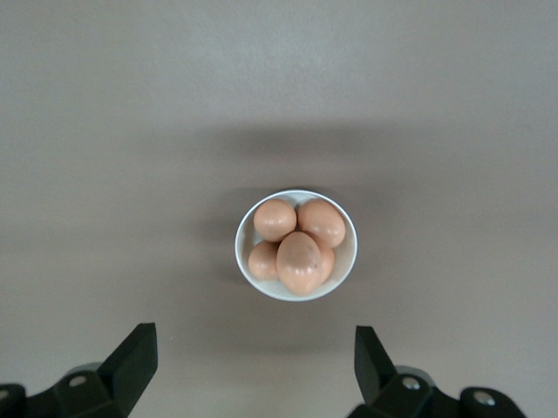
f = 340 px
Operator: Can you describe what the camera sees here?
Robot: A small white bowl holding several brown eggs sits on a plain, pale grey surface. Two black gripper fingers reach in from the bottom corners of the view, and nothing else is on the surface.
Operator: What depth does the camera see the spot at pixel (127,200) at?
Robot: 36.4 cm.
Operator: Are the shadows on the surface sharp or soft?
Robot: The shadows are soft, with blurry edges.
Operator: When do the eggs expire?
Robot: I can't tell from the photo when the eggs expire.
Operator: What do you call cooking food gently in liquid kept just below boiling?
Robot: Simmering.
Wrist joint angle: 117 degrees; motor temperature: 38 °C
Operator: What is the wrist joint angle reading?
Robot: The wrist joint angle reads 117 degrees.
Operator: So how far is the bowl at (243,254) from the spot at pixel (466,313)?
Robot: 28.8 cm.
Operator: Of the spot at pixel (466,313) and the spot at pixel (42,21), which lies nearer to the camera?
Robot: The spot at pixel (42,21).
